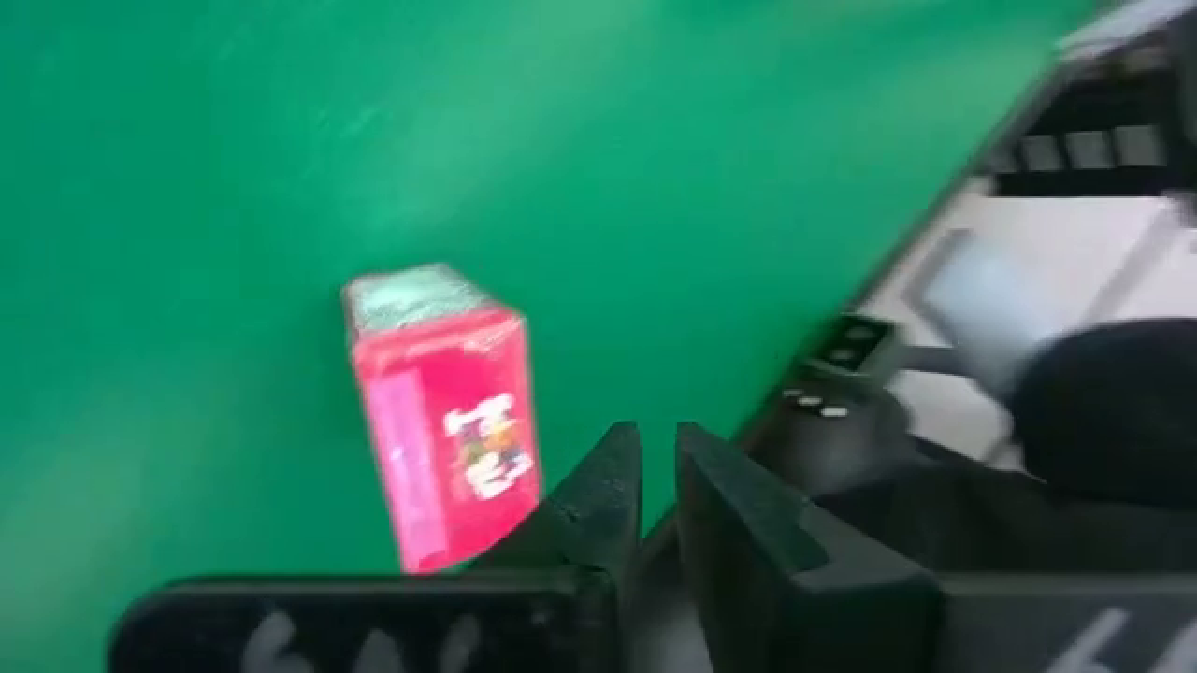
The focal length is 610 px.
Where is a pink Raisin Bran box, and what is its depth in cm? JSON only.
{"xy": [438, 337], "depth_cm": 15.8}
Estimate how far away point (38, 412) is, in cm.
21.7
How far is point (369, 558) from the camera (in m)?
0.285
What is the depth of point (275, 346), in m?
0.249
